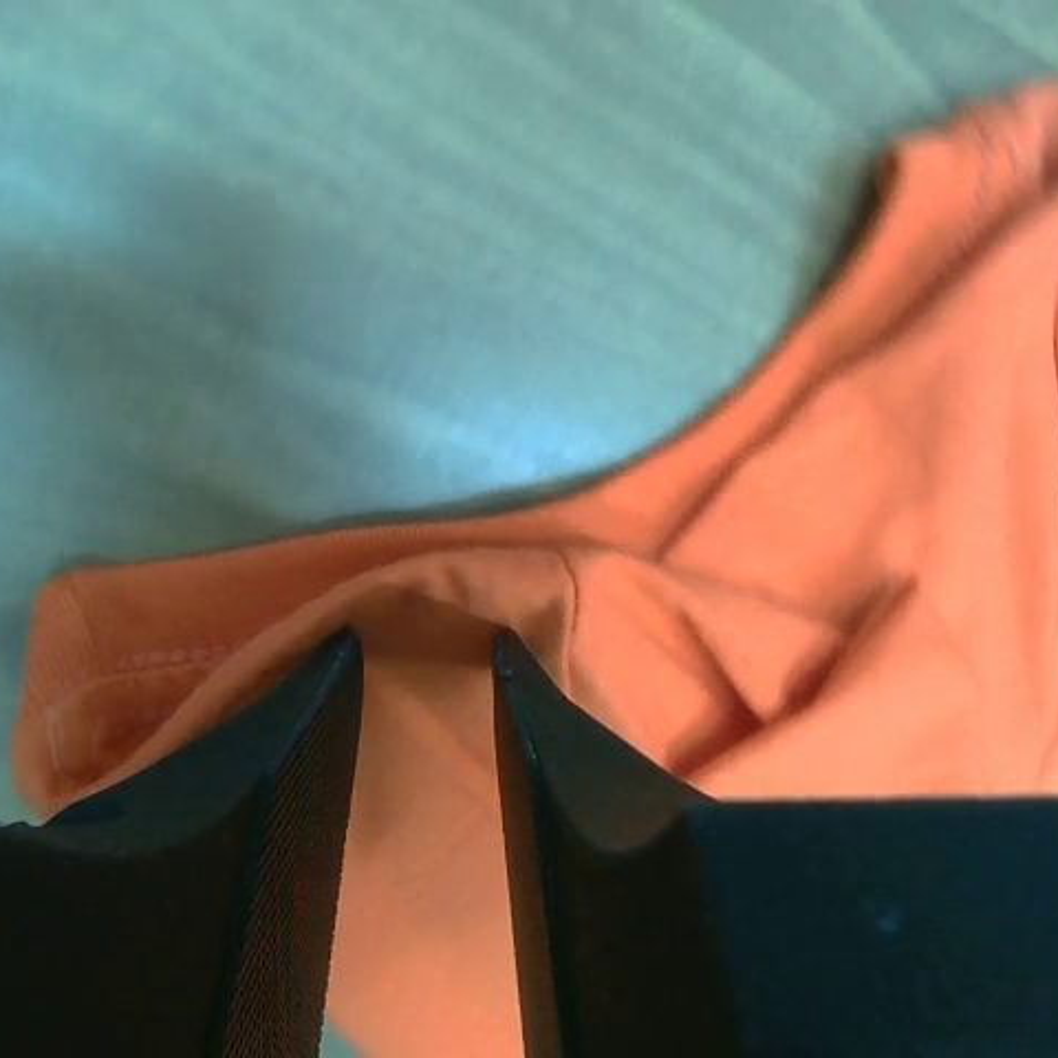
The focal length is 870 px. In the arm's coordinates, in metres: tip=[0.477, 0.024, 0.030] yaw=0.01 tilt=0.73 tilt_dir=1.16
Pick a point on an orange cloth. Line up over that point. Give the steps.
Orange cloth: at (876, 585)
Spot straight below the gripper: (414, 642)
Offset right in the picture: about 0.104 m
Offset up in the picture: about 0.001 m
Picture right, in the arm's axes = (cos(yaw), sin(yaw)) = (cos(0.01), sin(0.01)) = (1.000, 0.010)
Picture up, in the arm's axes = (-sin(yaw), cos(yaw)) = (-0.010, 1.000)
Move = offset right * picture right + offset up * picture up = 0.104 * (1.000, 0.010) + 0.001 * (-0.010, 1.000) = (0.104, 0.002) m
New position = tip + move = (0.477, 0.024) + (0.104, 0.002) = (0.581, 0.026) m
Length of the move = sqrt(0.104^2 + 0.002^2) = 0.104 m
Lined up before moving (within 0.02 m)? 0.104 >= 0.02, so no
